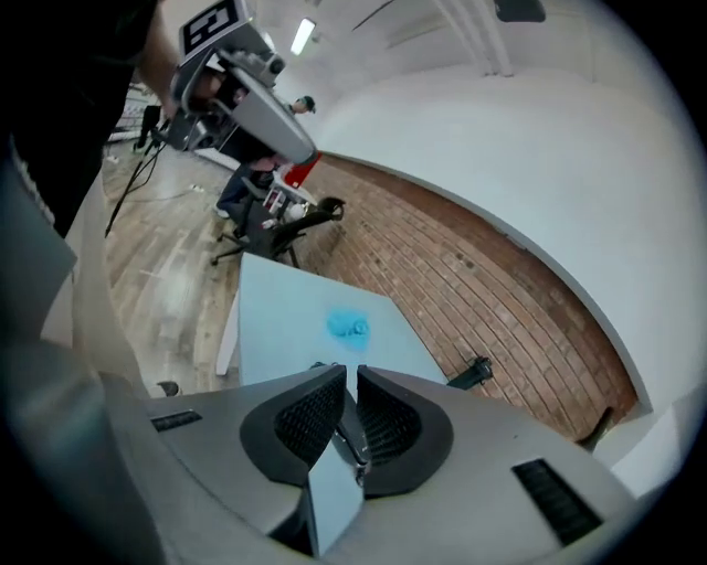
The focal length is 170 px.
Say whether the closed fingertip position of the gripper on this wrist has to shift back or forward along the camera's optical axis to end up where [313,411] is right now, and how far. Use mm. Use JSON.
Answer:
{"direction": "back", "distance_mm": 35}

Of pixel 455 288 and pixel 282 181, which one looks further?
pixel 282 181

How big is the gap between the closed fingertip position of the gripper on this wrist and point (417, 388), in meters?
0.051

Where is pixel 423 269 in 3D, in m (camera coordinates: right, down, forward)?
(0.391, -0.069, 0.889)

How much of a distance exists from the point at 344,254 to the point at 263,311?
3.653ft

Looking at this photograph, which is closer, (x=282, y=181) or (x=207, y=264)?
(x=207, y=264)

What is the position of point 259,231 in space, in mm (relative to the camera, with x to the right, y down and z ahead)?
(-748, -403, 1177)

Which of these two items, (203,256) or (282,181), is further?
(282,181)

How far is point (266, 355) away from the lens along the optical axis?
266 millimetres

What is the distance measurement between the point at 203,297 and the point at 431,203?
1.658m

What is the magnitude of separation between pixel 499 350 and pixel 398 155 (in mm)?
1390

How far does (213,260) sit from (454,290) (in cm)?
176.5

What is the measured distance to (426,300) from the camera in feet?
2.744

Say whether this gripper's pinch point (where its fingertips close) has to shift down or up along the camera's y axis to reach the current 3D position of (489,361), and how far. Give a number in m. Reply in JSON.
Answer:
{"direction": "down", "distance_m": 0.270}

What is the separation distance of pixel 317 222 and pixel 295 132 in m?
1.191

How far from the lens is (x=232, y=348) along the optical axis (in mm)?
619

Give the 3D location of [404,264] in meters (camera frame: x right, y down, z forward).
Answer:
(0.309, -0.108, 0.979)

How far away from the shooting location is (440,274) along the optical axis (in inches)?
32.22

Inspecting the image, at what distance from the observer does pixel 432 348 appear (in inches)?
29.58

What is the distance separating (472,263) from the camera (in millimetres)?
714

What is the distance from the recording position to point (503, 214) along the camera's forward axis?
536mm

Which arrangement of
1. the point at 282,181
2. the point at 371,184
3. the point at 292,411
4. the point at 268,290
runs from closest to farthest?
the point at 292,411 → the point at 268,290 → the point at 371,184 → the point at 282,181

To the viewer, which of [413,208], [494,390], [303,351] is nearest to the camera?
[303,351]

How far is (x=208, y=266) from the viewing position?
1.120m

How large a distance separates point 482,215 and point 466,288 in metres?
0.368

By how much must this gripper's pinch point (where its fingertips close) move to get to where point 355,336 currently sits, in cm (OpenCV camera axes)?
(1.1, 9.9, 34.7)

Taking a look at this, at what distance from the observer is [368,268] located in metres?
1.175
